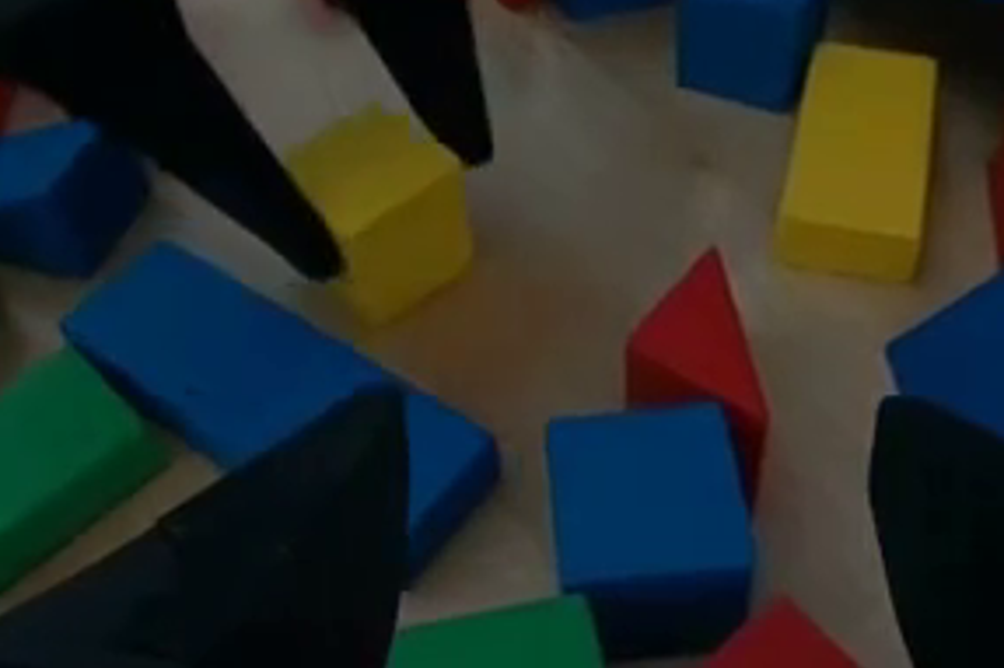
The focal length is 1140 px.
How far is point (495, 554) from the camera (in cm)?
20.3
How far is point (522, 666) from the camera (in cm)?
15.9
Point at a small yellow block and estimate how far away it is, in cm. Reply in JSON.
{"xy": [383, 208], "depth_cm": 22.6}
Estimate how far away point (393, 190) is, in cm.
22.8
